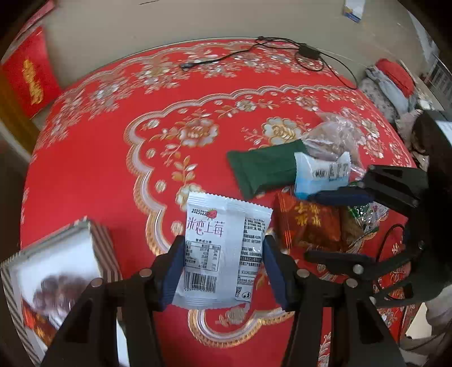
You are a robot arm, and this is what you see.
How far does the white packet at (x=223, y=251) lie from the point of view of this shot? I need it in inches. approximately 4.2in
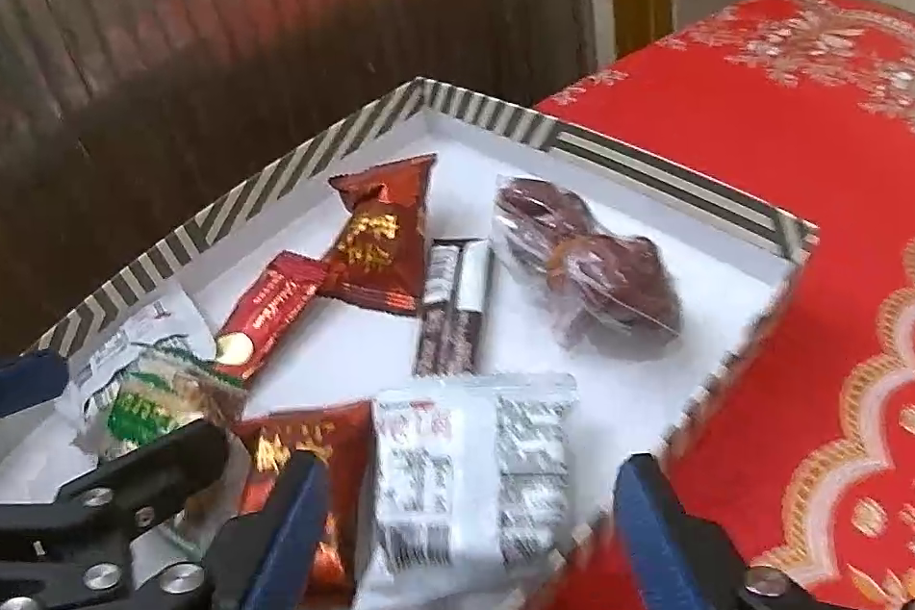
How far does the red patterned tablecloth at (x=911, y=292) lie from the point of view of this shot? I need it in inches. approximately 8.0in
